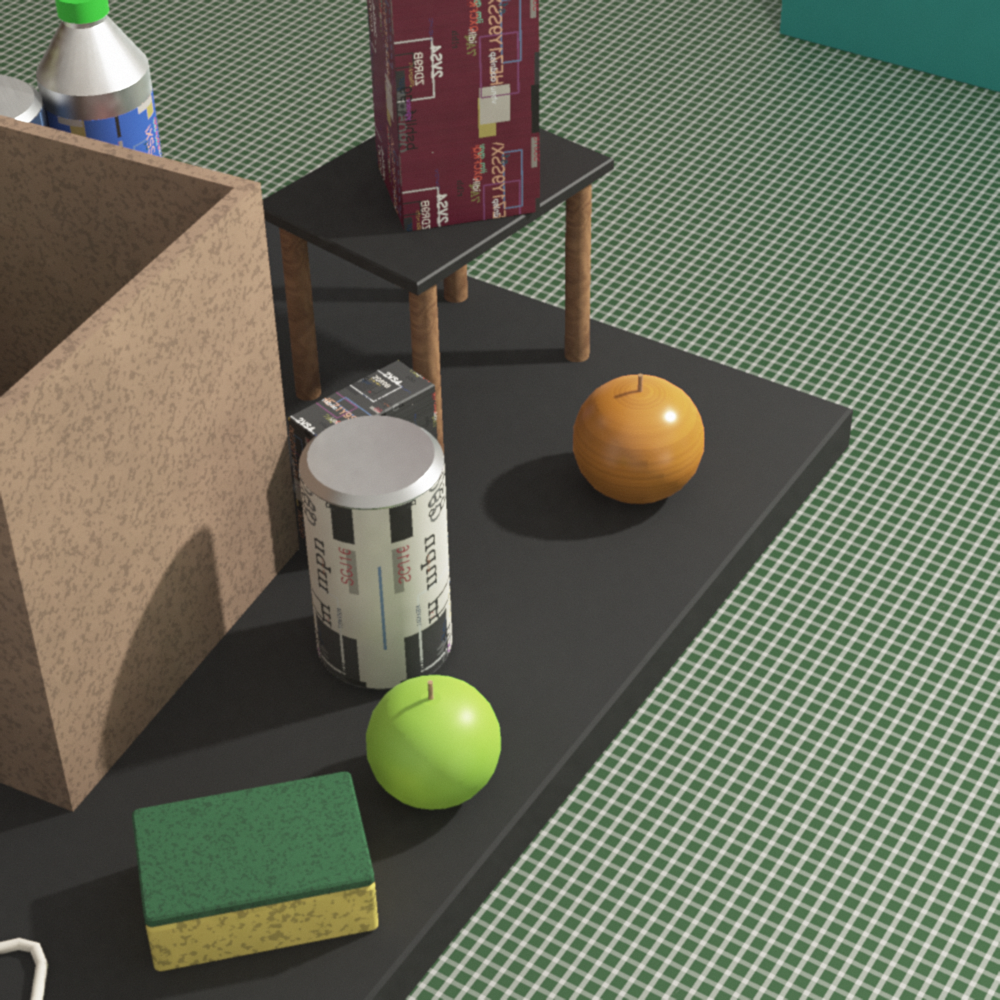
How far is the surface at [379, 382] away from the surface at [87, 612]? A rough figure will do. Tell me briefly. ~22 centimeters
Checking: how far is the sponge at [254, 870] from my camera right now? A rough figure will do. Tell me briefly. About 86 centimeters.
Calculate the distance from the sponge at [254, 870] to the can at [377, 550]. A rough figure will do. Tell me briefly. Somewhere around 16 centimeters.
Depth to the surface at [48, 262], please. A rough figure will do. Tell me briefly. Approximately 101 centimeters.
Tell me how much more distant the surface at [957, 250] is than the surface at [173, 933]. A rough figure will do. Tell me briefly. Around 194 centimeters, I think.
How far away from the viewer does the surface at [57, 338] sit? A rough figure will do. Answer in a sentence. That's 104 centimeters.
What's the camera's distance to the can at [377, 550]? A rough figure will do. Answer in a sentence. I'd say 92 centimeters.
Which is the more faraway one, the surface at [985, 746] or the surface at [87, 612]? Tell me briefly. the surface at [985, 746]
